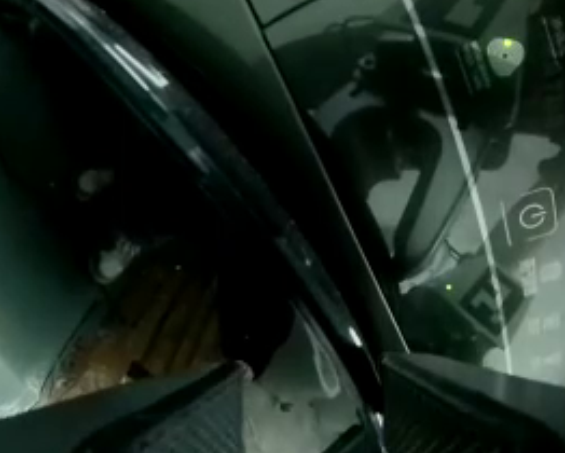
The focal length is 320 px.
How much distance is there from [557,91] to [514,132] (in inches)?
0.72

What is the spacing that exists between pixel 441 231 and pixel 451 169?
0.079ft

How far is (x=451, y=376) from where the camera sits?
6.7cm

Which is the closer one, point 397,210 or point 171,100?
point 171,100

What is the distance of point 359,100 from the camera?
0.10 metres

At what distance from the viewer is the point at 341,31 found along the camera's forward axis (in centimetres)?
8.6

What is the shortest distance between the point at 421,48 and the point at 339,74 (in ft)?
0.09

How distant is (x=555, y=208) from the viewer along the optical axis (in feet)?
0.29

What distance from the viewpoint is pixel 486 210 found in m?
0.10

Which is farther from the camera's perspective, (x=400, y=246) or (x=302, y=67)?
(x=400, y=246)

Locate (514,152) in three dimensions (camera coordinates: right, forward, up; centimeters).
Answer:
(7.2, 8.6, 2.3)

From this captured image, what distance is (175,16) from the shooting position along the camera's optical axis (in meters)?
0.10

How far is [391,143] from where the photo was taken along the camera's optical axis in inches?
3.89

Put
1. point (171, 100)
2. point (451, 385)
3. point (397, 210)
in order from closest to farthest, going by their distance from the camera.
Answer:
point (451, 385), point (171, 100), point (397, 210)

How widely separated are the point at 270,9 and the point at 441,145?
69 millimetres

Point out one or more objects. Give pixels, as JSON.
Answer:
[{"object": "door", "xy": [35, 195]}]

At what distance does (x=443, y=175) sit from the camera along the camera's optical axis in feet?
0.32

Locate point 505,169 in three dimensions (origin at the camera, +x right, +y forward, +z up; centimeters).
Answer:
(7.1, 8.9, 1.8)
